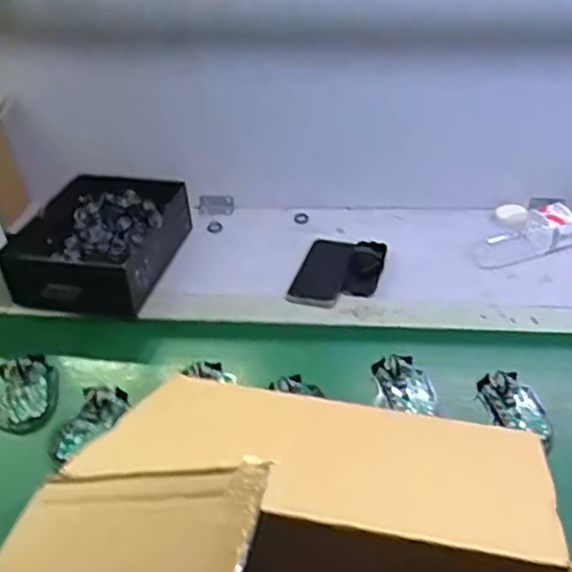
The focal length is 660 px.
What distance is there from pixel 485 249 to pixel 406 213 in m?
0.171

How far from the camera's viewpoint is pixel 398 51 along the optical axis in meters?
1.040

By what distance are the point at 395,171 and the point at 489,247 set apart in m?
0.353

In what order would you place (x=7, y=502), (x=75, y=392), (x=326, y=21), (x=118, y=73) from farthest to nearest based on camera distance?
(x=118, y=73)
(x=326, y=21)
(x=75, y=392)
(x=7, y=502)

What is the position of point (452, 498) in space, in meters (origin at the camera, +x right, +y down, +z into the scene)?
(0.114, 0.146, 0.449)

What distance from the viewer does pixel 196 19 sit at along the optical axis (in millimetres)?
1057

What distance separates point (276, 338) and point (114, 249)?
33.6 cm

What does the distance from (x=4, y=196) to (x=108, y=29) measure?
33.8 centimetres

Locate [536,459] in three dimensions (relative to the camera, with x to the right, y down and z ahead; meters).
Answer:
(0.197, 0.136, 0.507)

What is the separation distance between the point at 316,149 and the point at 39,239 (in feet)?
1.745

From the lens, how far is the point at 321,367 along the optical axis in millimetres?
841

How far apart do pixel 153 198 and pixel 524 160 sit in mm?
625

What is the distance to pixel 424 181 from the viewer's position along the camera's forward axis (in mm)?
1242

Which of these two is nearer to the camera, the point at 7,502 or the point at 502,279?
the point at 7,502

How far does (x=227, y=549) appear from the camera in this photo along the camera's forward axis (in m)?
0.355

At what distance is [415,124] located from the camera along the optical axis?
117.2cm

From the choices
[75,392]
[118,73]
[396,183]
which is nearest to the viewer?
[75,392]

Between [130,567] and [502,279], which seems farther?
[502,279]

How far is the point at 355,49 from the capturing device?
42.33 inches

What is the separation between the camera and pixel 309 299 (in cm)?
94.3

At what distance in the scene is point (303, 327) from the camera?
0.911m

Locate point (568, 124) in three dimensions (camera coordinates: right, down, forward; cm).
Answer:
(44.4, -25.5, 100.3)

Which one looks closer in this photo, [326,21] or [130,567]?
[130,567]
